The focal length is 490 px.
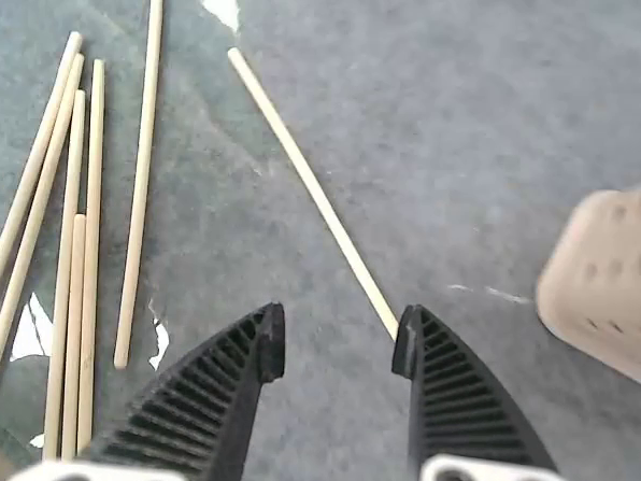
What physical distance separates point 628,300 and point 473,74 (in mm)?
124

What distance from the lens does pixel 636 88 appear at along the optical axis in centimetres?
23.0

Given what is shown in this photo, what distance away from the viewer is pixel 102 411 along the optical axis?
8.82 inches

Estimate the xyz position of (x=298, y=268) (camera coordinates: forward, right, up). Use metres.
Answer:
(0.226, -0.010, -0.013)

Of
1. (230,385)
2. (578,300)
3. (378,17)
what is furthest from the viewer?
(378,17)

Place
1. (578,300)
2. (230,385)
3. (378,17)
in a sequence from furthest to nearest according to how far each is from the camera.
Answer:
(378,17)
(578,300)
(230,385)

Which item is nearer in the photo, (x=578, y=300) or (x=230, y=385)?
(x=230, y=385)

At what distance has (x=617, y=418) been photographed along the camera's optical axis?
0.708 ft

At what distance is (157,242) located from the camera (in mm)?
230

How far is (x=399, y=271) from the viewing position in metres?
0.225

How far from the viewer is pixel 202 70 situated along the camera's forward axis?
23.8cm

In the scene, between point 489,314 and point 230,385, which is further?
point 489,314

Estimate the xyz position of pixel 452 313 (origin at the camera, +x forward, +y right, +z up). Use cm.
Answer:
(22.2, 5.9, -3.3)

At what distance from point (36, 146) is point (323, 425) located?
0.619 feet

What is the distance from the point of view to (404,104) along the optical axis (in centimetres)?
23.2

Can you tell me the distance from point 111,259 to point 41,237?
3.6cm

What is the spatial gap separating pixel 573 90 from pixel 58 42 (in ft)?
0.823

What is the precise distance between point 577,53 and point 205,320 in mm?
213

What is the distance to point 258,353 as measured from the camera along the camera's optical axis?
11.3cm

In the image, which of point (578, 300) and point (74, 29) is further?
point (74, 29)

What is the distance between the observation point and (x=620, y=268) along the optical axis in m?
0.173

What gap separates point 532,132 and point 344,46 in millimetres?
97

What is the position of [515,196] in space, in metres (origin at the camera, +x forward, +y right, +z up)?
(0.226, 0.089, 0.020)
